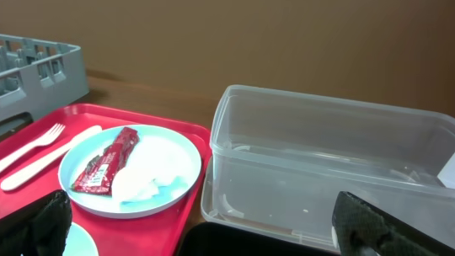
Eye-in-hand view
**Gripper needs to go left or right to reach the red tray near column 141, row 236?**
The red tray near column 141, row 236 lies to the gripper's left.

**Gripper needs to go left or right to reach the plate near column 160, row 139?**
The plate near column 160, row 139 lies to the gripper's left.

**In the tool frame, what's the up-or-down component of the offset to the red tray near column 141, row 236 from the tool axis? No need to be exact.**
Looking through the wrist camera, the vertical separation between the gripper's forward line and the red tray near column 141, row 236 is 7 inches down.

**From the fingertips, how far forward (along the gripper axis) is the plate near column 160, row 139? No need to be exact.**
For the fingertips to be even with the plate near column 160, row 139, the arm must advance 12 inches.

